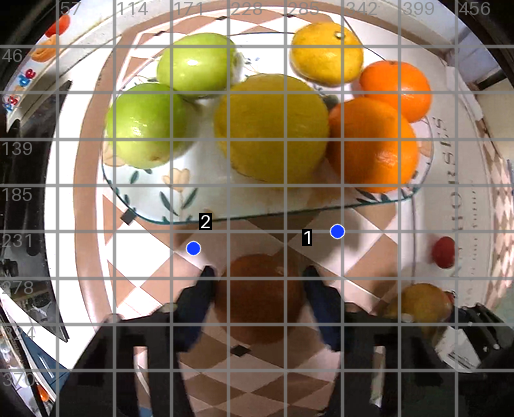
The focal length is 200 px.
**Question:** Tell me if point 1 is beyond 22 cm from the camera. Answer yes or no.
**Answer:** no

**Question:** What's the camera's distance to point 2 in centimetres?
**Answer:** 13.8

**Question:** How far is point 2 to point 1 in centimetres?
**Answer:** 10.7

